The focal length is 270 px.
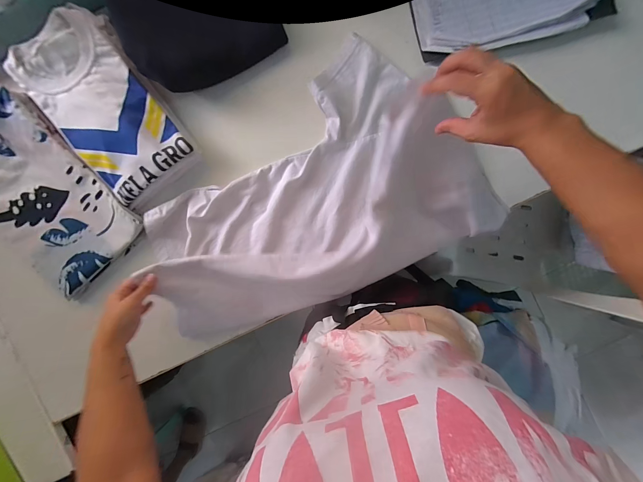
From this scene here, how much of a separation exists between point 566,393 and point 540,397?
2.96 inches

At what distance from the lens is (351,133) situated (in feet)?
1.688

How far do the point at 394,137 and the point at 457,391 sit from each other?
312mm

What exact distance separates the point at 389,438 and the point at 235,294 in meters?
0.381

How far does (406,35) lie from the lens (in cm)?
51.6

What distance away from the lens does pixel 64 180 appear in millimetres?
512

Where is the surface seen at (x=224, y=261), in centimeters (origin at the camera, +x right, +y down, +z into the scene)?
(-16.1, 3.4, 45.0)

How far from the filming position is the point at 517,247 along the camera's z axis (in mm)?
829

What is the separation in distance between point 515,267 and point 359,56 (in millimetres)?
756

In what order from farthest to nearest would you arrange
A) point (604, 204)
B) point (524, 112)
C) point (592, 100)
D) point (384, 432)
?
point (592, 100) > point (524, 112) > point (604, 204) > point (384, 432)

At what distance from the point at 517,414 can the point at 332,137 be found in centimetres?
46.9

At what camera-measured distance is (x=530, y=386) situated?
63.5 centimetres

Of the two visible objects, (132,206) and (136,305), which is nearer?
(136,305)

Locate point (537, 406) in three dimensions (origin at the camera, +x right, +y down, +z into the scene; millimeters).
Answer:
(494, 378, 622)

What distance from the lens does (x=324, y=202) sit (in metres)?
0.524

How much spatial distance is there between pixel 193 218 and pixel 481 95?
48.3cm

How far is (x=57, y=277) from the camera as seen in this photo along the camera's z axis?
0.516 meters

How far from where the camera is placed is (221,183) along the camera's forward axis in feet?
1.806

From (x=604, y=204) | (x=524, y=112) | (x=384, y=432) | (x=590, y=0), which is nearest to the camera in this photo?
(x=384, y=432)

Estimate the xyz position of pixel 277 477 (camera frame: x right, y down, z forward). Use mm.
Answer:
(-27, 145, 167)

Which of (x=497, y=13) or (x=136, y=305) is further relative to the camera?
(x=497, y=13)

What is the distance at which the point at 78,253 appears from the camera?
20.49 inches

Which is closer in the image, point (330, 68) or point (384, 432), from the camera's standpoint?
point (384, 432)
